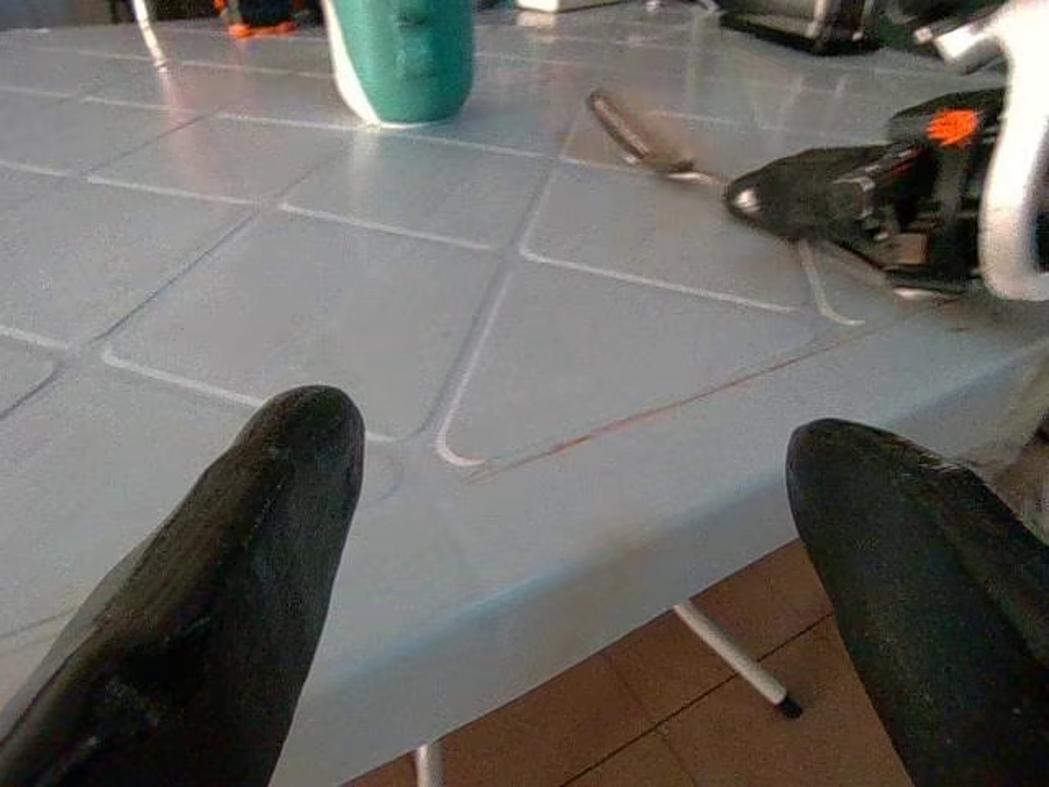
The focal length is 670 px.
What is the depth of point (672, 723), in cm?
86.0
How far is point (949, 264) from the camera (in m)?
0.206
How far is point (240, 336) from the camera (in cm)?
19.7
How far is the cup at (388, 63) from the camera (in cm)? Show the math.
Actual span ≈ 7.5 cm
Endpoints: (331, 63), (472, 63)
Apparent span = 472 - 331 = 141 px
Distance from the camera = focal length * actual span / apparent span = 670 * 7.5 / 141 = 35.6 cm
